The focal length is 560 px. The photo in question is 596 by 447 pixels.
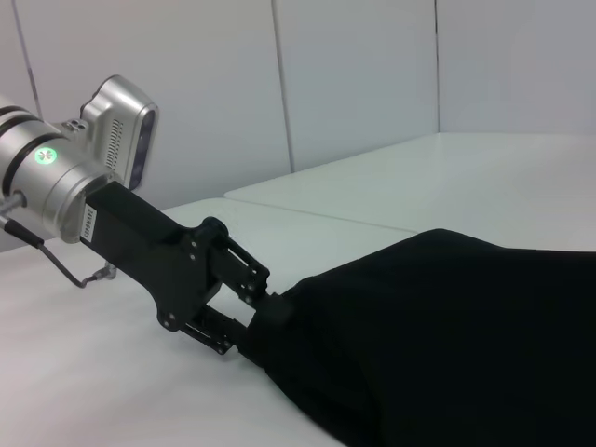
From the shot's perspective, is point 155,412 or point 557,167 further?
point 557,167

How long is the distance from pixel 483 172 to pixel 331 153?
35.1cm

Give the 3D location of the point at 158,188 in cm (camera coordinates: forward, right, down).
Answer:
(93.3, -23.9, -5.9)

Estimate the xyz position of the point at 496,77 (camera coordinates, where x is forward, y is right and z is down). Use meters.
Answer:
(1.127, 0.383, -0.291)

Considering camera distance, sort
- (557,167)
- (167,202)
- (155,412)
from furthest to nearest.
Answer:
(167,202)
(557,167)
(155,412)

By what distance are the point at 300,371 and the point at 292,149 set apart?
0.746m

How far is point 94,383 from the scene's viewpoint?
0.379m

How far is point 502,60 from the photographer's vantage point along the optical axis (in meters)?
1.108

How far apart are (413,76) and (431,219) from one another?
0.632 metres

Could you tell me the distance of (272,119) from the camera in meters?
1.026

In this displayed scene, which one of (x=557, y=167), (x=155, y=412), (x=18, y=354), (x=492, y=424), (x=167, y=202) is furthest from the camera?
(x=167, y=202)

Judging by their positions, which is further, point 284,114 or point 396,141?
point 396,141

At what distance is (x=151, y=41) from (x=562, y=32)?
27.77 inches

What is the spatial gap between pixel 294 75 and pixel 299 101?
4.6 cm

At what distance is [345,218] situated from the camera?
69.6cm

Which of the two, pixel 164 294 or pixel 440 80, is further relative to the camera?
pixel 440 80

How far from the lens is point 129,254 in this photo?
0.362 m

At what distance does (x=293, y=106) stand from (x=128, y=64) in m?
0.307

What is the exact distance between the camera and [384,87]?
1157mm

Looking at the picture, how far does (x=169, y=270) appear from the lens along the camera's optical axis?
1.172 ft

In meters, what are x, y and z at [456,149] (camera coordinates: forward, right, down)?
(1.056, 0.286, -0.140)

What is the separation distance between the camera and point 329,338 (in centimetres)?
37.9

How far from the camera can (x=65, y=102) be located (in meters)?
0.832
